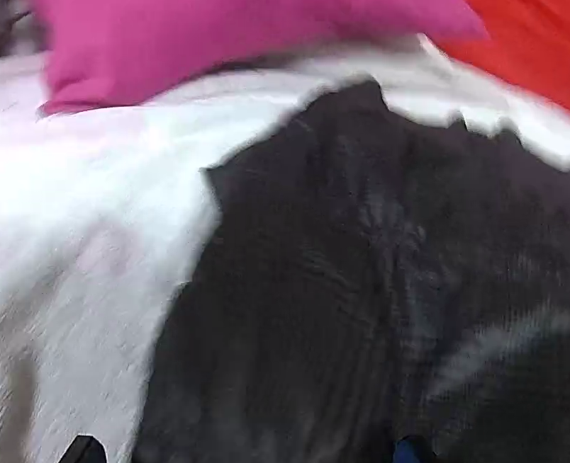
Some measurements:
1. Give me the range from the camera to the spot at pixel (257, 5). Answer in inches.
about 11.2 in
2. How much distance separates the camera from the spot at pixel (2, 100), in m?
about 0.277 m
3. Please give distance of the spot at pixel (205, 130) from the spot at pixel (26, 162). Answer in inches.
about 4.5 in
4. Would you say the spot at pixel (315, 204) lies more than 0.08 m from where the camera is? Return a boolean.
true
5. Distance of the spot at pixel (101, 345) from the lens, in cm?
about 16.2 cm
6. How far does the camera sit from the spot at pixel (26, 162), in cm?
about 22.8 cm
